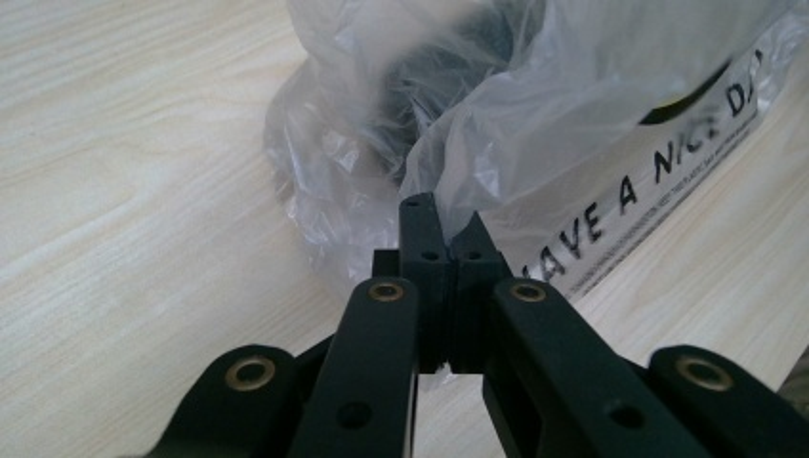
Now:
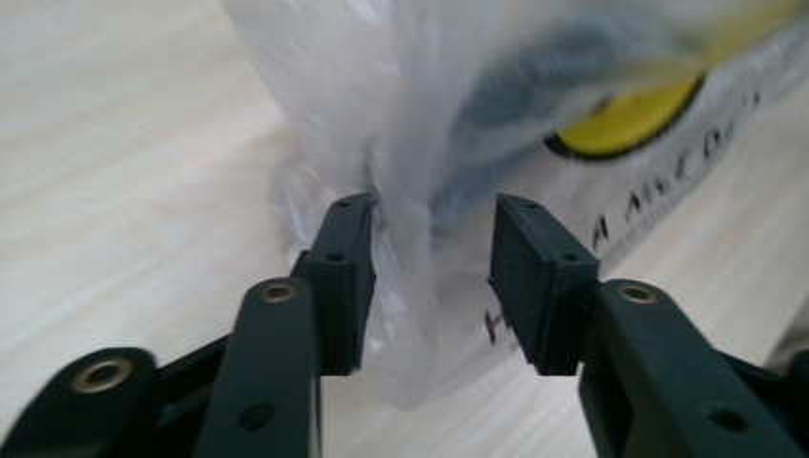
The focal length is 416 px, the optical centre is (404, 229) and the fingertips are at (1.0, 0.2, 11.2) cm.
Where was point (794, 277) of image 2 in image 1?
out of view
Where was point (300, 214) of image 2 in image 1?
[301, 160]
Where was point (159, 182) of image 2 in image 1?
[133, 119]
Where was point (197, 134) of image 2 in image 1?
[179, 65]
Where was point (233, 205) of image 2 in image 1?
[222, 149]
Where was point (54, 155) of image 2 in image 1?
[5, 83]
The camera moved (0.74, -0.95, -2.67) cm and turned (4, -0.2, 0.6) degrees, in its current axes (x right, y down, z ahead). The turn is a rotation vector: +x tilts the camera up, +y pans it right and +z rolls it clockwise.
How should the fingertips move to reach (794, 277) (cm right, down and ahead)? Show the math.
Same point in image 1: out of view, so can't triangulate
Depth: about 24.2 cm
Right of the camera: about 22.9 cm
Down from the camera: about 2.8 cm
Offset = (right, down, depth) - fingertips = (22.9, 2.8, 24.2) - (1.0, 0.2, 11.2) = (21.9, 2.6, 13.0) cm
Is that point where the fingertips would close? no
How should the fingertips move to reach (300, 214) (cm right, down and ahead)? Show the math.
Same point in image 1: (301, 160)
Lens distortion: small
Without the rotation = (301, 160) rotated by (-4, 0.2, -0.6) degrees = (303, 191)
Disparity in y = 191 - 214 = -23 px
Pixels from centre = 191 - 229 = -38 px
Depth = (focal length * move down - pixels from centre * move ahead) / disparity = (416 * (-0.95) - (-38) * (-2.67)) / (-23) = (-395.2 - 101.46) / (-23) = -496.66 / (-23) = 21.6 cm
Right of the camera = (x - centre x) * depth / focal length = (300 - 404) * 21.6 / 416 = -5.4 cm
Down from the camera = (y - centre y) * depth / focal length = (214 - 229) * 21.6 / 416 = -0.8 cm
Offset = (right, down, depth) - fingertips = (-5.4, -0.8, 21.6) - (1.0, 0.2, 11.2) = (-6.4, -1.0, 10.4) cm
Is that point where the fingertips would close? no
